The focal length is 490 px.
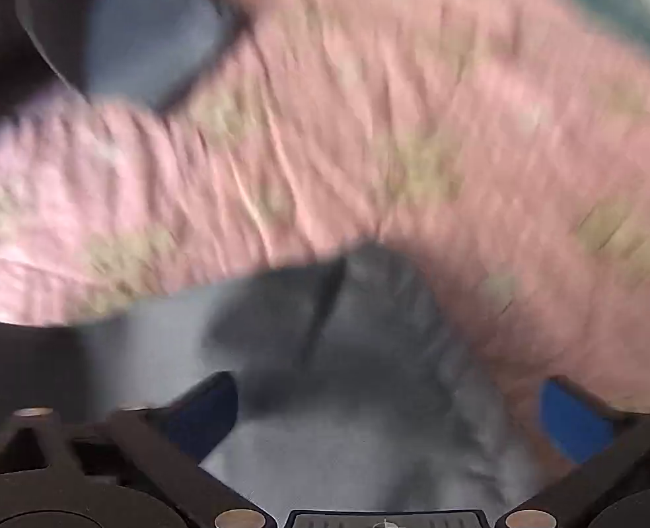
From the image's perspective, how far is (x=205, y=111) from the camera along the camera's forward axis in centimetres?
28.2

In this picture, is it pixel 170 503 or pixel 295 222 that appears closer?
pixel 170 503

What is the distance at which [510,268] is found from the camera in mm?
210

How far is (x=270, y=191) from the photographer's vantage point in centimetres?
24.1

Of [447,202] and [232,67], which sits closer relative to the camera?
[447,202]

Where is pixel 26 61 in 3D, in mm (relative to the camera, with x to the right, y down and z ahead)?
(-245, -161, 319)

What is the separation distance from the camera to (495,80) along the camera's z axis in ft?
0.946

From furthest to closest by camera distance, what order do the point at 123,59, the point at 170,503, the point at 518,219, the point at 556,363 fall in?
the point at 123,59 → the point at 518,219 → the point at 556,363 → the point at 170,503

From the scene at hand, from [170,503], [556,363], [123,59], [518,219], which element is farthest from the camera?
[123,59]

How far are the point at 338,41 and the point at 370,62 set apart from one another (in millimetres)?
36

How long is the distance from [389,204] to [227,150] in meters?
0.095

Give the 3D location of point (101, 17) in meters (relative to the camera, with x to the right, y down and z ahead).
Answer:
(-0.168, -0.178, 0.300)

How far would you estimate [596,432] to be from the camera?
0.090m

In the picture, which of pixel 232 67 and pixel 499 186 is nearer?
pixel 499 186

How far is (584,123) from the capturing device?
0.874ft

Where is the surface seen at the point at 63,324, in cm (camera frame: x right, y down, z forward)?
(-12.8, 2.7, 21.4)

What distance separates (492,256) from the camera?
0.703 feet

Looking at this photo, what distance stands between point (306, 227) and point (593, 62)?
255mm

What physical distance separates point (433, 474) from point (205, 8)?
336mm

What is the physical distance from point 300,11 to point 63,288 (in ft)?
0.863

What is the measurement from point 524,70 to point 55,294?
1.032 ft

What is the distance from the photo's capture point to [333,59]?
306 millimetres

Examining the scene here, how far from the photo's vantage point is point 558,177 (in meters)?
0.242
